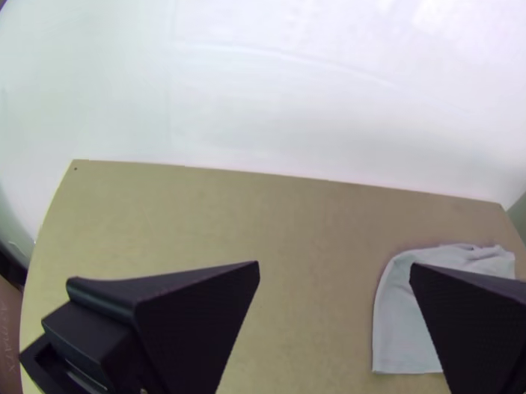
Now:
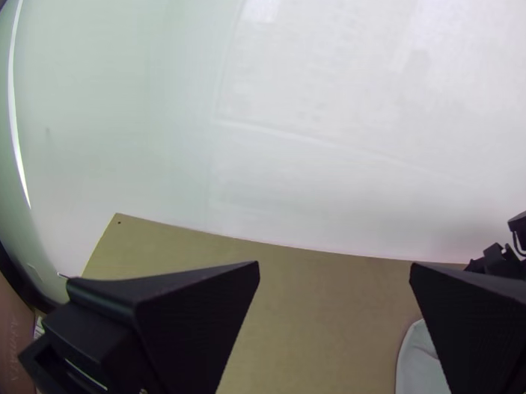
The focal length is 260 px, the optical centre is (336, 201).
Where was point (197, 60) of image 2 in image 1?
out of view
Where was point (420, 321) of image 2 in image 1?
[401, 257]
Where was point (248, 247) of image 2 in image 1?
[208, 175]
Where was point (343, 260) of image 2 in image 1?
[313, 185]
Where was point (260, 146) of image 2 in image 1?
[213, 60]
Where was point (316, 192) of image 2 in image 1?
[279, 108]
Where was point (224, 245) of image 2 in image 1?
[181, 175]
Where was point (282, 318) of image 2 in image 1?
[242, 252]
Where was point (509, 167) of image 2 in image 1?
[502, 93]
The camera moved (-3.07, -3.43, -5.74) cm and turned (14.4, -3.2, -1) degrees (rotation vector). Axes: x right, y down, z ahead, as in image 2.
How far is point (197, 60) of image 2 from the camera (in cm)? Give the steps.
In image 1: out of view, so can't triangulate
Estimated depth ≈ 30.8 cm
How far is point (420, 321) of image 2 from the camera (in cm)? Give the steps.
In image 1: (401, 257)
Lens distortion: too large to triangulate
Estimated depth ≈ 46.7 cm
